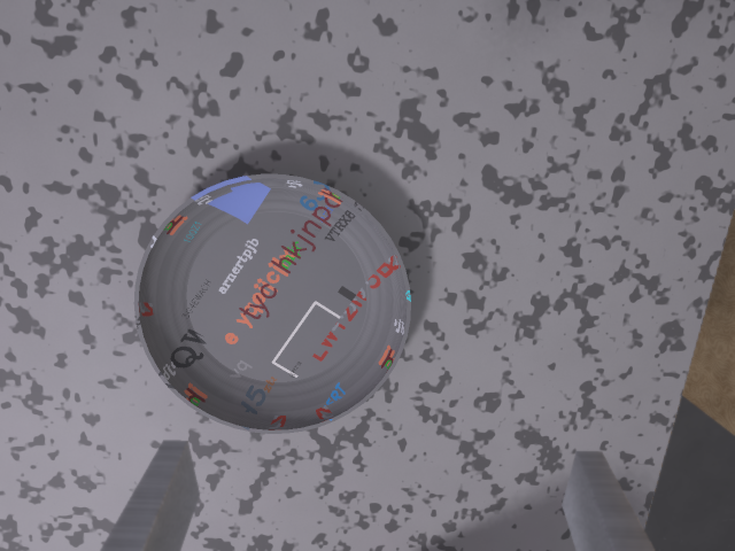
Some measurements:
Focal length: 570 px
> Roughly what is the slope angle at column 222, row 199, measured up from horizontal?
About 44 deg.
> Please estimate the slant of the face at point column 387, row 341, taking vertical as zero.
About 44 deg.
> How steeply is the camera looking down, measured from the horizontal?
About 74 deg.
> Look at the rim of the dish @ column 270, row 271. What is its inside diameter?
About 10 centimeters.
